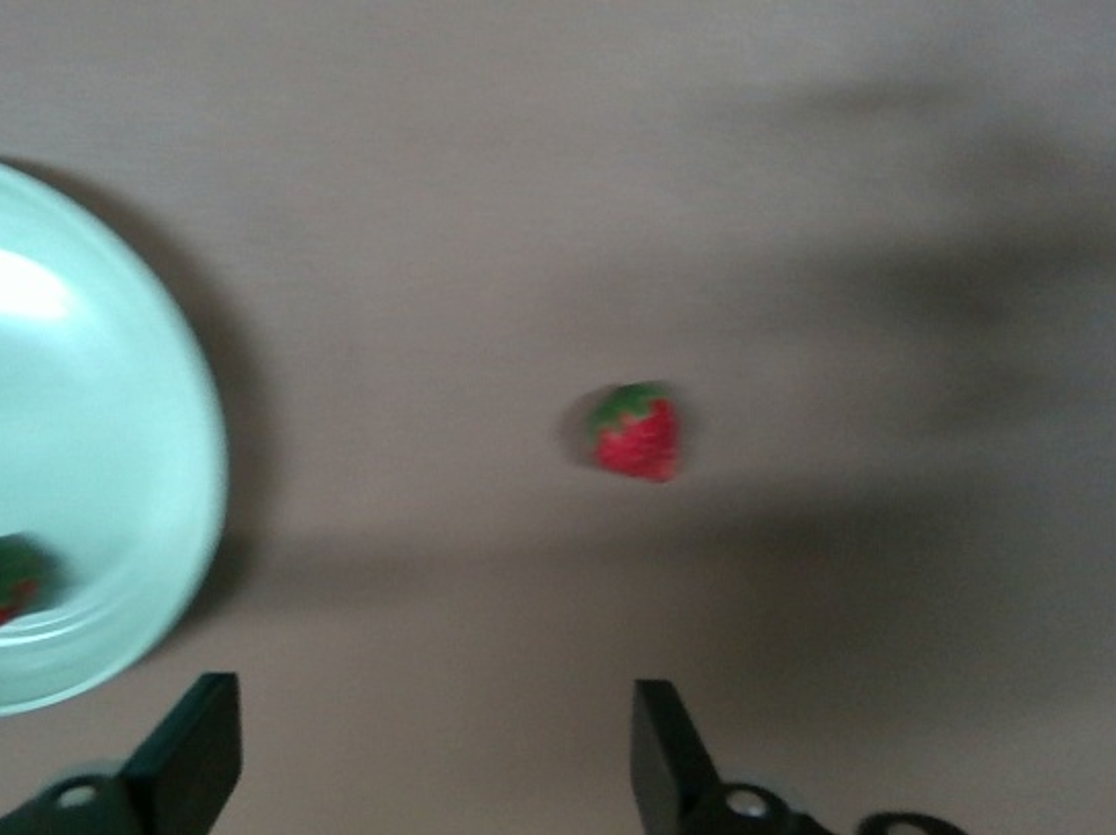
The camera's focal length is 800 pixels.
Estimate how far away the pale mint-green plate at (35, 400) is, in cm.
28.1
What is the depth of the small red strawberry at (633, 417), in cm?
28.4
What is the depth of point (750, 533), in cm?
30.6
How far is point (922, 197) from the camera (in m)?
0.278
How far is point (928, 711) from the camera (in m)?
0.327
